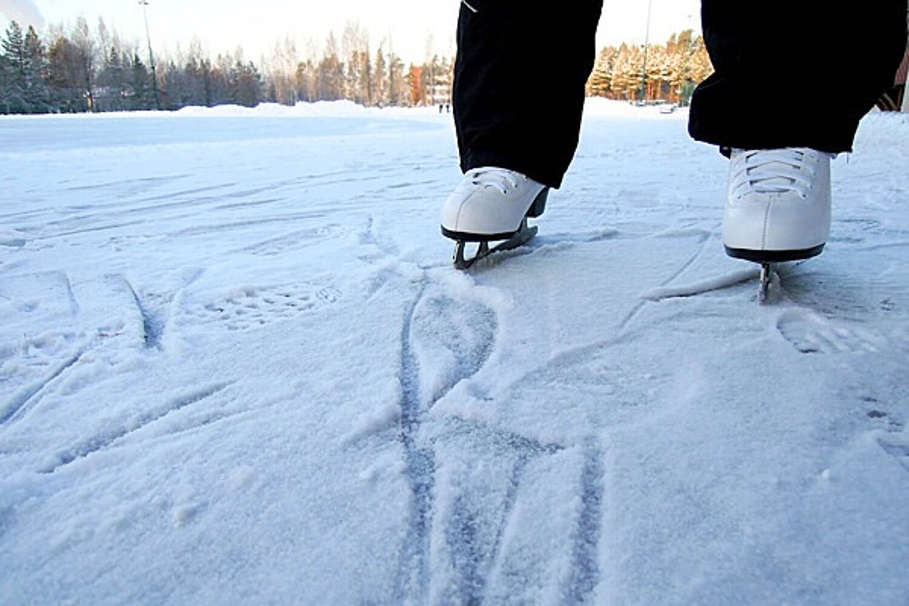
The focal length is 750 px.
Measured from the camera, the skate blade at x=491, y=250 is 30.2 inches away.
